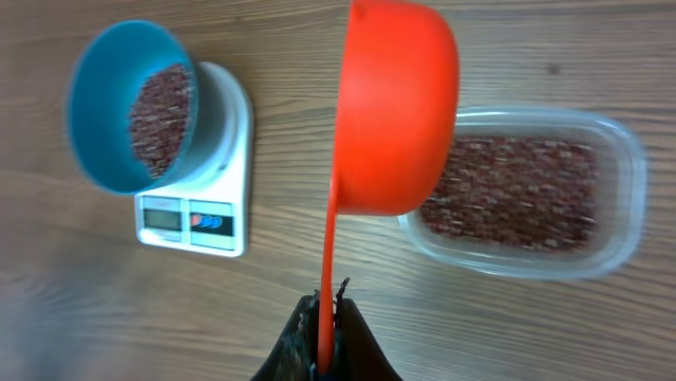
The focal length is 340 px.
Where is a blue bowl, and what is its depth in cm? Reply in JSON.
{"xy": [134, 49], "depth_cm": 35.6}
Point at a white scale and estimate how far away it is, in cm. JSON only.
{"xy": [191, 212], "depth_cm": 39.9}
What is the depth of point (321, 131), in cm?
36.9
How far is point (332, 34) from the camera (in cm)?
36.6
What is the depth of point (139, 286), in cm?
45.1
